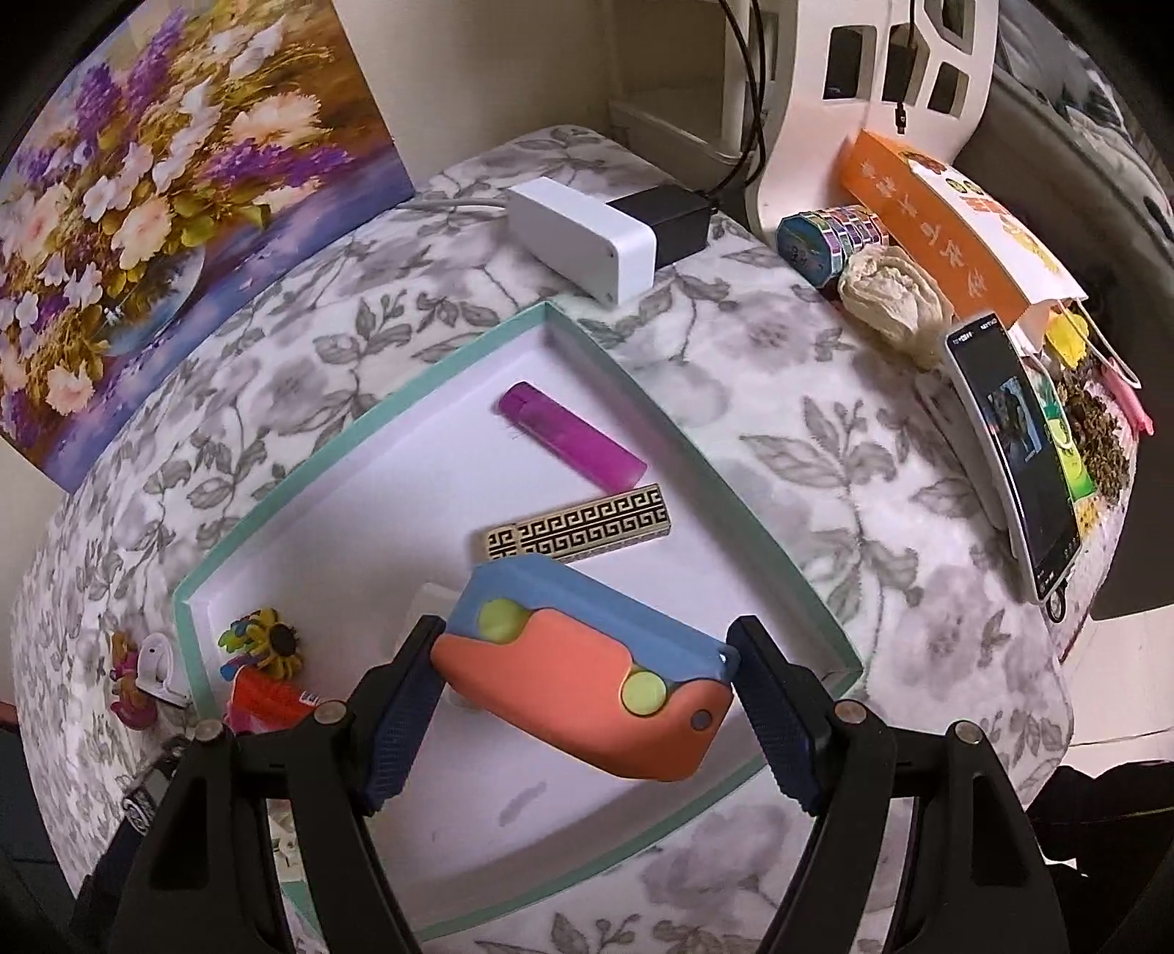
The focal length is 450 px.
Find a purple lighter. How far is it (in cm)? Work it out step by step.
Position in the image: (572, 436)
Edges: (557, 457), (583, 420)
Size in pixels = √((583 − 557)² + (457 − 420)²) = 45 px
Real size ≈ 2.2 cm
Distance = focal length × real size / size in pixels = 450 × 2.2 / 45 = 22.0 cm
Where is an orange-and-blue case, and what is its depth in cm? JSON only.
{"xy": [588, 682], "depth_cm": 9.7}
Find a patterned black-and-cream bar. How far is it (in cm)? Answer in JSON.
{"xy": [580, 531], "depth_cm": 18.7}
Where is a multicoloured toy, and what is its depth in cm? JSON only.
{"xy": [264, 642], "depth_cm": 16.9}
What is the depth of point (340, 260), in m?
0.31
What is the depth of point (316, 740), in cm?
6.3
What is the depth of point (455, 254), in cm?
28.4
